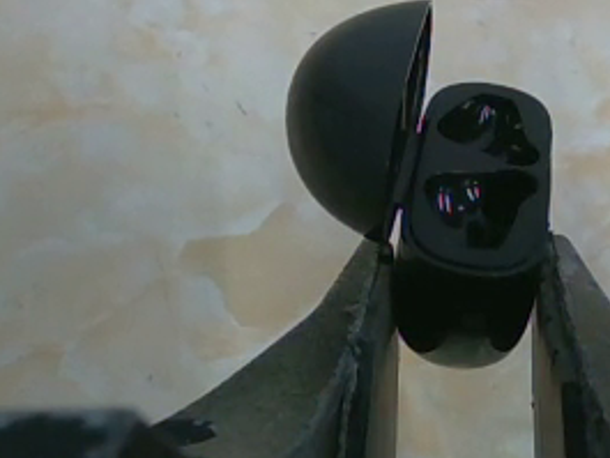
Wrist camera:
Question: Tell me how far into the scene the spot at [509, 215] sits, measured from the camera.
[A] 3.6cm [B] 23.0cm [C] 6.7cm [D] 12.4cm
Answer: D

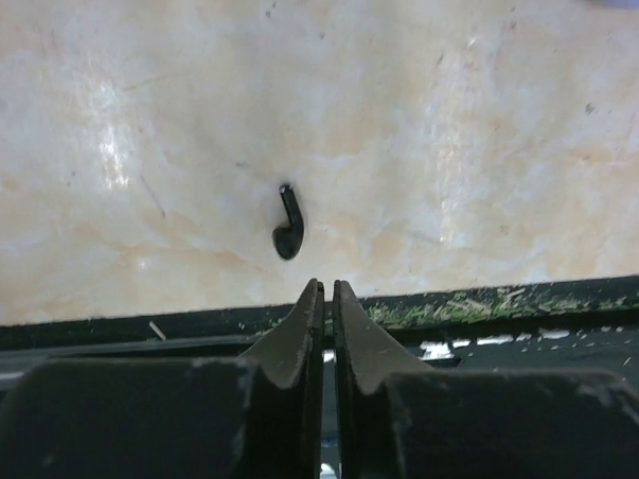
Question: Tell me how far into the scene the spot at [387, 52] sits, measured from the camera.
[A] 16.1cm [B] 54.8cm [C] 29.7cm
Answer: A

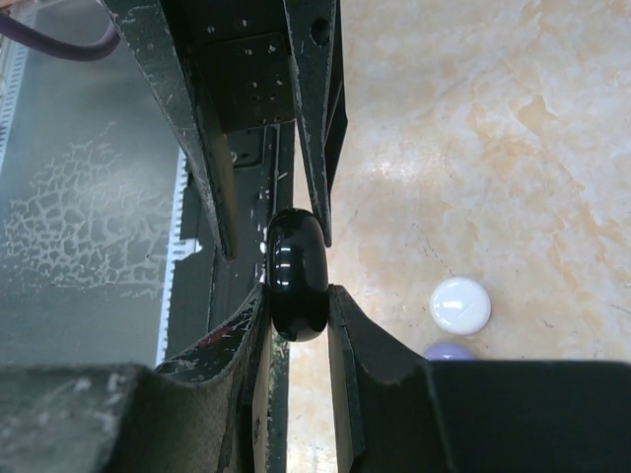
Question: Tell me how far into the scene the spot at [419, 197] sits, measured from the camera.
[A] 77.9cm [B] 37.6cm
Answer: B

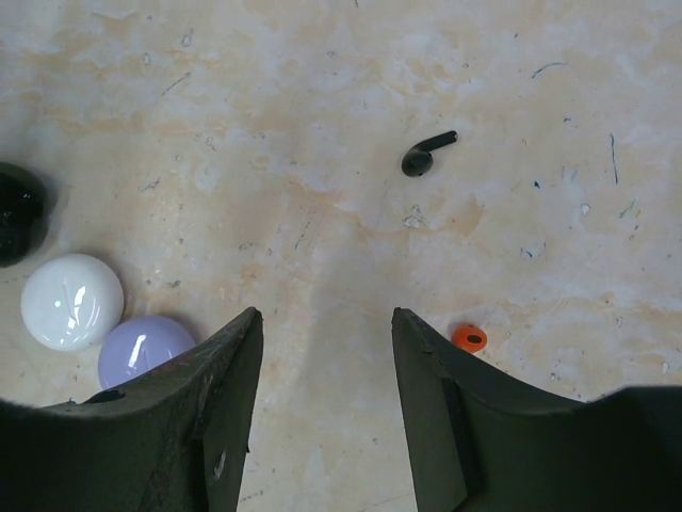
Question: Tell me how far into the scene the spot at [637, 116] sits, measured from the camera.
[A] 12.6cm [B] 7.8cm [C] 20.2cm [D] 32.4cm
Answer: C

